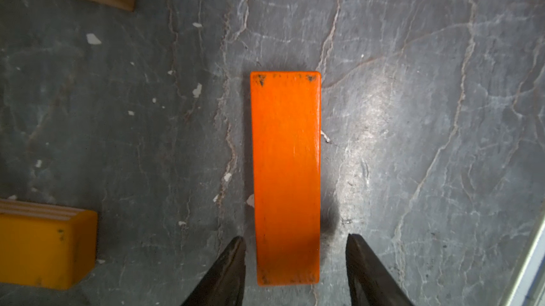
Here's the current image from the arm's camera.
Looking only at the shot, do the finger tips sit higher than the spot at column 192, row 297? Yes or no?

yes

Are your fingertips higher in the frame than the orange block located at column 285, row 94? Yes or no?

no

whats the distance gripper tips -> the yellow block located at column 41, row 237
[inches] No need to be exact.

4 inches

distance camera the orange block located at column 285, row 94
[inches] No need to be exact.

3 inches

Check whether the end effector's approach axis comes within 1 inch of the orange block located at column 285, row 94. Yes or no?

no

